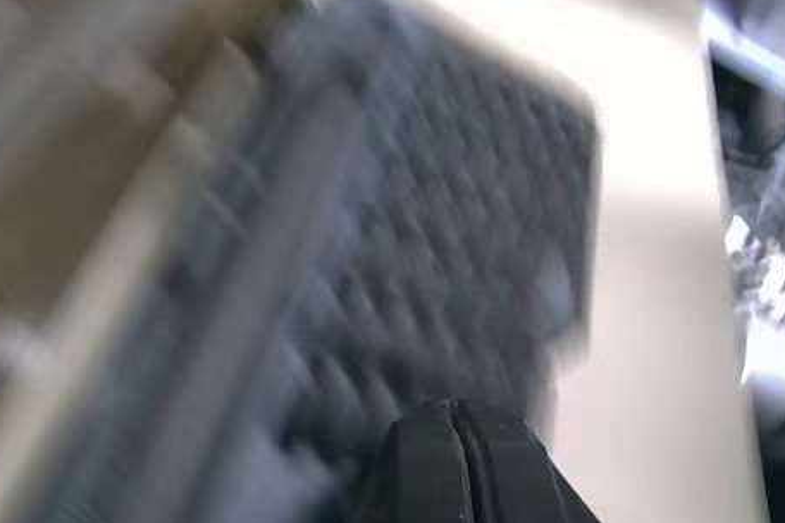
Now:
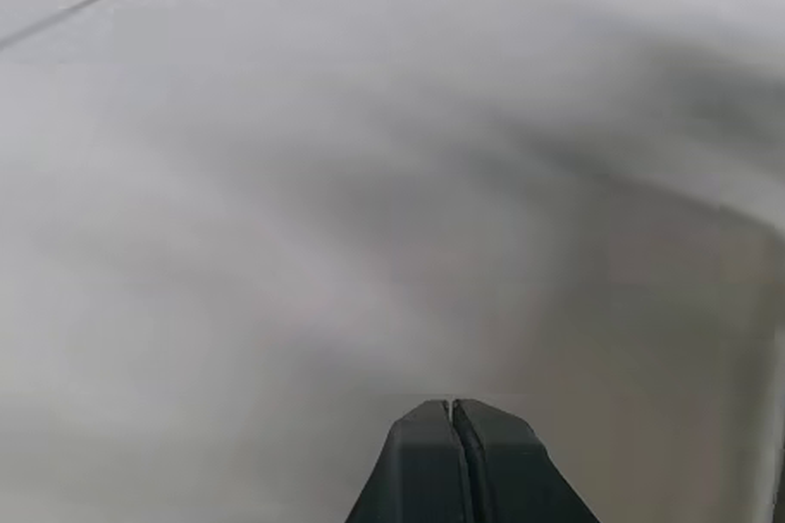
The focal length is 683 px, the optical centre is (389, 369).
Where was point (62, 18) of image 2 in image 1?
out of view
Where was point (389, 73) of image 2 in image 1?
out of view
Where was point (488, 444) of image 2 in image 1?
on the gripper
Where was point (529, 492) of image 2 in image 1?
on the gripper
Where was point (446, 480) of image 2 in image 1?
on the gripper
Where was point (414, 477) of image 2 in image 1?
on the gripper
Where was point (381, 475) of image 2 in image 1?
on the gripper
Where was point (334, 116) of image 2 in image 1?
out of view
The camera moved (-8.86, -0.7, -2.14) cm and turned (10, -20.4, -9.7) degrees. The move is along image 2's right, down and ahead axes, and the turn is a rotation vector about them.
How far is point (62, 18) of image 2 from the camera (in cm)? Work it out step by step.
Same point in image 1: out of view, so can't triangulate
Depth by eye ≈ 22.1 cm
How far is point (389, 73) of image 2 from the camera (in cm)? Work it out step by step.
Same point in image 1: out of view, so can't triangulate
Depth by eye ≈ 22.1 cm
